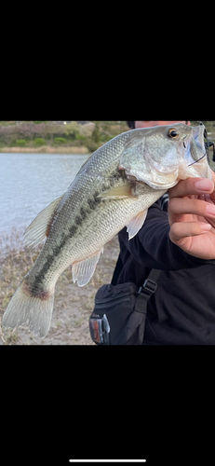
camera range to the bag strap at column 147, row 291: 66.7 cm
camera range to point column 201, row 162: 45.9 cm
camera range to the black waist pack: 69.6 cm
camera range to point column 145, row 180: 48.0 cm
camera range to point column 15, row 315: 57.5 cm
